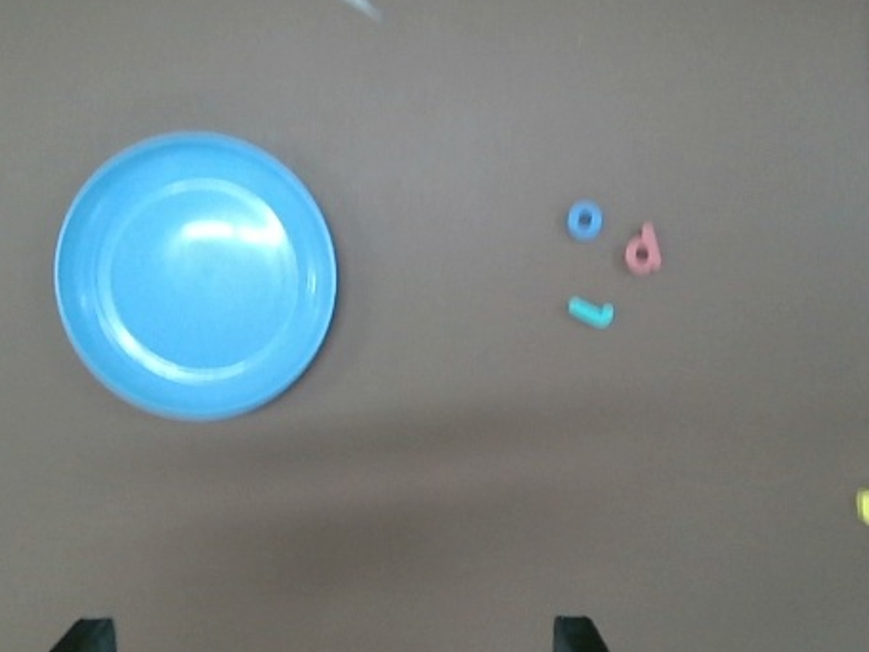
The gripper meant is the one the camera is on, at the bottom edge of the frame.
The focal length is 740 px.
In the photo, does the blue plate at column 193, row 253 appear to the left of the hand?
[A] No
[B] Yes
[B] Yes

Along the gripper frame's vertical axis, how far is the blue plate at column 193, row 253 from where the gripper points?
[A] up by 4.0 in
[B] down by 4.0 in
[A] up by 4.0 in

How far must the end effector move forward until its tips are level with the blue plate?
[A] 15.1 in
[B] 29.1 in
[A] 15.1 in

